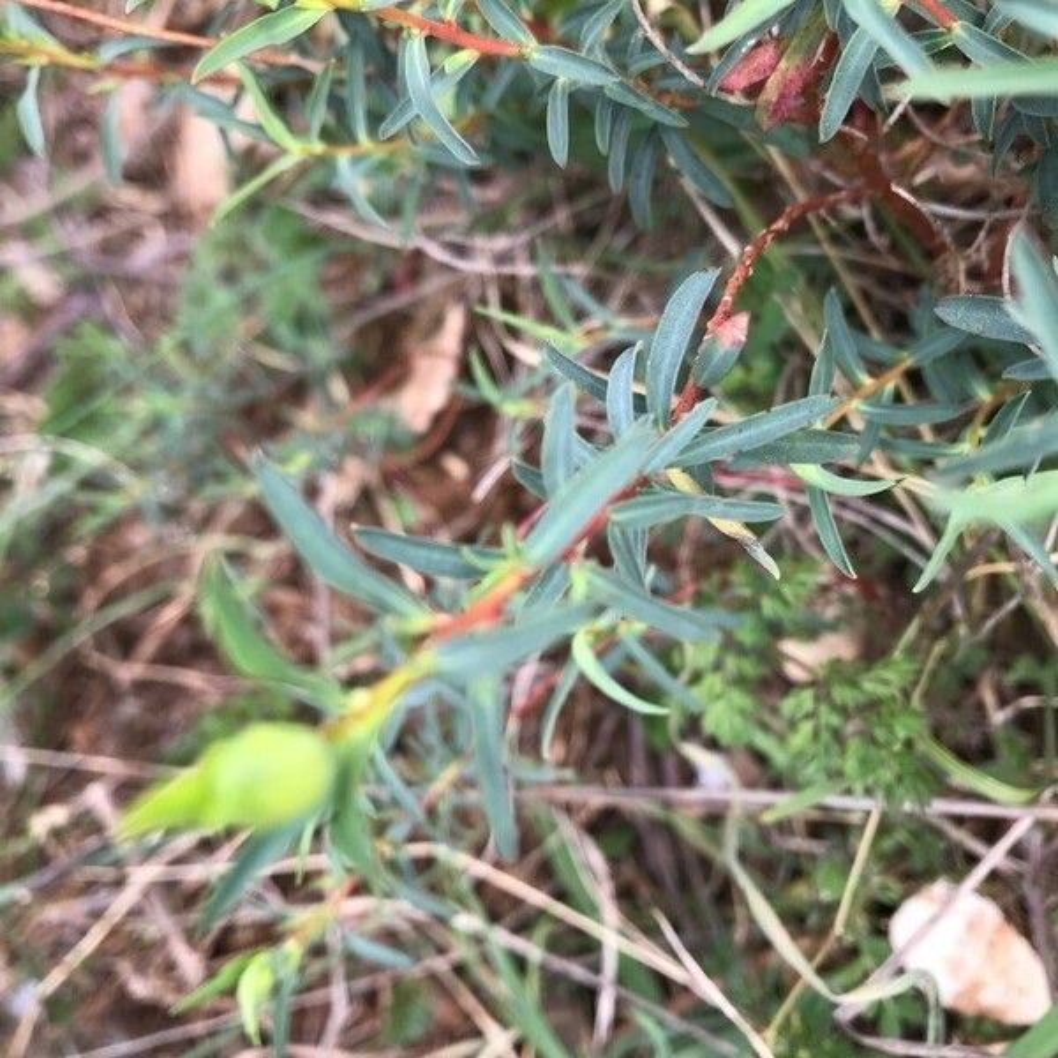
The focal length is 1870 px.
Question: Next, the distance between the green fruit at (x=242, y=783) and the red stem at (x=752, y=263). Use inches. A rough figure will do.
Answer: The distance is about 5 inches.

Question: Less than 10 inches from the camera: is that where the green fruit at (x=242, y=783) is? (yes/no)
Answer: Yes.

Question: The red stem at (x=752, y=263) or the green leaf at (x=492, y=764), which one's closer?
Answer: The green leaf is closer.

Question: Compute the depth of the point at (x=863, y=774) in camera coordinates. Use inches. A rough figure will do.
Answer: Estimated at 11 inches.

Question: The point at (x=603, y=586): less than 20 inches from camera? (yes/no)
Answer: Yes.

